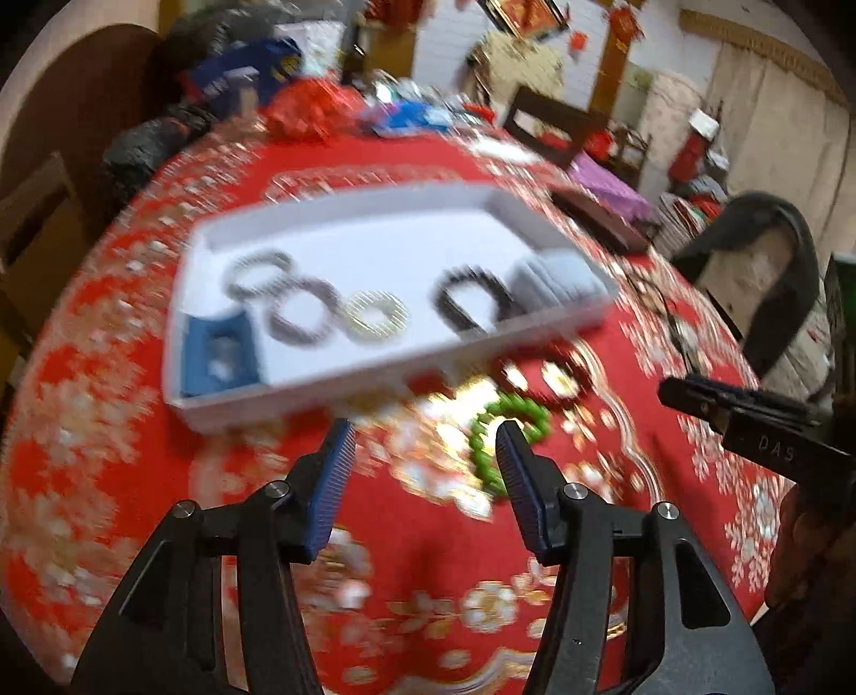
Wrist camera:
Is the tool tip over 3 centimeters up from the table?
Yes.
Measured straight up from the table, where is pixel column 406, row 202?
1.6 centimeters.
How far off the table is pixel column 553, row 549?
9.6 centimeters.
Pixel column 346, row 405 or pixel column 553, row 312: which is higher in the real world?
Pixel column 553, row 312.
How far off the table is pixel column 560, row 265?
4.9 centimeters.
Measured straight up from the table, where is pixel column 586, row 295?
4.0 centimeters.
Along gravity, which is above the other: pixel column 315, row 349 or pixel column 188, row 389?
Pixel column 188, row 389.
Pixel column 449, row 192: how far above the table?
2.5 centimeters.
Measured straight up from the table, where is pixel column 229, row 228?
2.1 centimeters.
